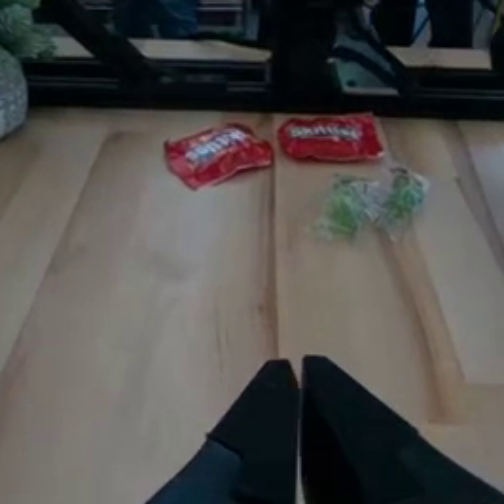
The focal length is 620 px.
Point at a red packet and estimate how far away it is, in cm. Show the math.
Location: (222, 150)
Edges: (170, 168), (265, 141)
Size in pixels = √((265 - 170)² + (168 - 141)²) = 99 px
True size ≈ 7.8 cm
Depth = focal length × true size / size in pixels = 620 × 7.8 / 99 = 48.8 cm
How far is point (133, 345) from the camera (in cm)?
32.2
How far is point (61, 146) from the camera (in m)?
0.493
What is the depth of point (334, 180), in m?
0.451
